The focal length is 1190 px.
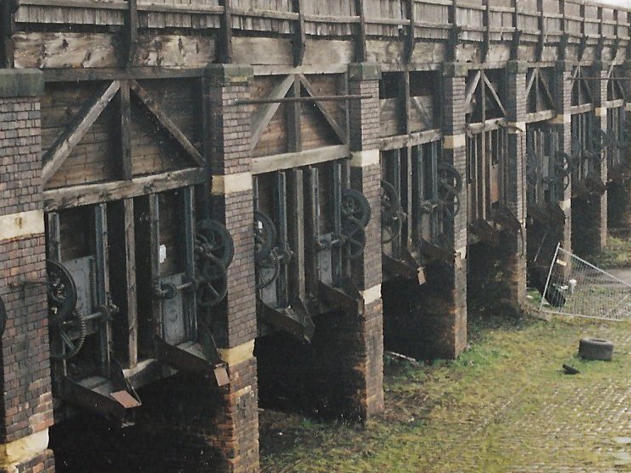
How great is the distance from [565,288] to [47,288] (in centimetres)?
1626

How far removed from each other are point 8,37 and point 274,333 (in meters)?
8.15

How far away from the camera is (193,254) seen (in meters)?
12.7

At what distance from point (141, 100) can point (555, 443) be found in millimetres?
7316

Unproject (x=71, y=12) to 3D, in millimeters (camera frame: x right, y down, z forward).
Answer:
(-2120, -1952, 10403)

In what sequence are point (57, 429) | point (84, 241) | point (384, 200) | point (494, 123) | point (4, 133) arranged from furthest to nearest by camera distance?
point (494, 123), point (384, 200), point (57, 429), point (84, 241), point (4, 133)

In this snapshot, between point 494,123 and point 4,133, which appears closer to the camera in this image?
point 4,133

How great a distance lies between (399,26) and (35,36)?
26.9 feet

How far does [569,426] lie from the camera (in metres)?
16.2

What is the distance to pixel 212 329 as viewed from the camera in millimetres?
13023

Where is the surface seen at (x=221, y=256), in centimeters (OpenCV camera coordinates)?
(-100, 22, 1276)

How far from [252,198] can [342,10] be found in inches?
138

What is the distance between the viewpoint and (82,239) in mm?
11266

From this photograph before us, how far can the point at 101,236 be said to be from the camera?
11.3m

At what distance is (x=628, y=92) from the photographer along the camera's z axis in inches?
1247

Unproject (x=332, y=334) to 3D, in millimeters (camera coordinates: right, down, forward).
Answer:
(236, 1362, 16500)

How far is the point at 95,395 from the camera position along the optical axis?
11044 millimetres

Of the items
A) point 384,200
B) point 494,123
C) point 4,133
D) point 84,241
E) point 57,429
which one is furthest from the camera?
point 494,123

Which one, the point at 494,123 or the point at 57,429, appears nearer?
the point at 57,429

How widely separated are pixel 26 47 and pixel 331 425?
26.3 ft

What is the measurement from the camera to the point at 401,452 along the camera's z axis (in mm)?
15199

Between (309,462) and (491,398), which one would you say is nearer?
(309,462)

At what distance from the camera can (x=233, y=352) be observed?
13.0 meters
